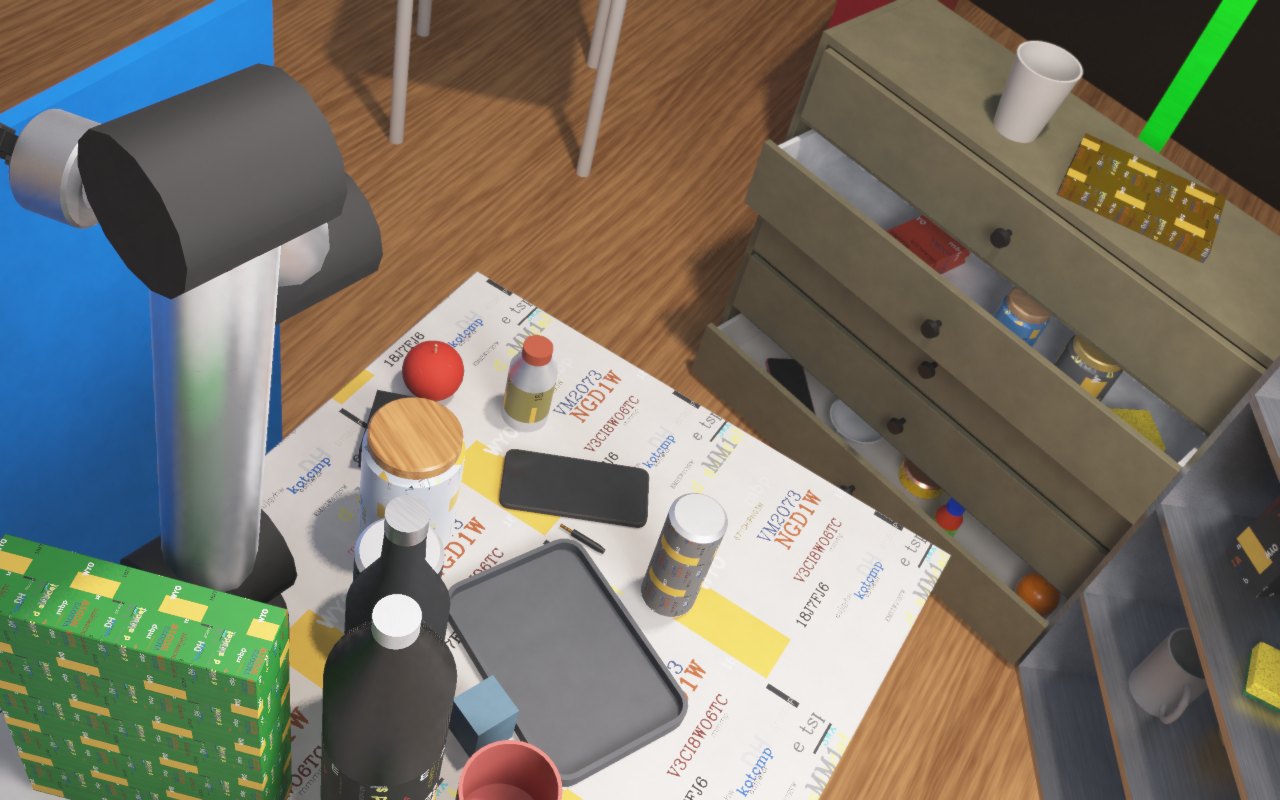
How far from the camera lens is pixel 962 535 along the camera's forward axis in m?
2.143

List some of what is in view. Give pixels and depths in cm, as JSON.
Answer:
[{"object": "phone", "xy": [575, 488], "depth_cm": 125.2}, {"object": "tray", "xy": [567, 658], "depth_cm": 113.5}]

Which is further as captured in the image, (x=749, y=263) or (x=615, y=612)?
(x=749, y=263)

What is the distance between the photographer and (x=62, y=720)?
0.867 metres

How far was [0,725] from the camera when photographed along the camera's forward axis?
3.284ft

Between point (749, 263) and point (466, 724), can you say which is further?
point (749, 263)

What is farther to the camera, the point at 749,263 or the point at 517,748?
the point at 749,263

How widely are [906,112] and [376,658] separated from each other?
1233 mm

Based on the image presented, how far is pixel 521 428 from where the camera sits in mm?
1291

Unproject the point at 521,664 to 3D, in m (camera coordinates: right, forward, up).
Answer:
(-0.105, 1.122, -0.235)

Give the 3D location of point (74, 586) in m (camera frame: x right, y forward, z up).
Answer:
(-0.353, 0.788, -0.116)

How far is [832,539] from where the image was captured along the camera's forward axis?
50.59 inches

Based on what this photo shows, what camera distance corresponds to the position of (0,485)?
139.3 cm

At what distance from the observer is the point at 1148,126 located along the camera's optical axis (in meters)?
1.900

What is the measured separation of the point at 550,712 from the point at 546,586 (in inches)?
5.01

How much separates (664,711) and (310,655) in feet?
1.026

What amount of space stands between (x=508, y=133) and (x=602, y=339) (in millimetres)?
586

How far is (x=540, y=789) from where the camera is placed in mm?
1023
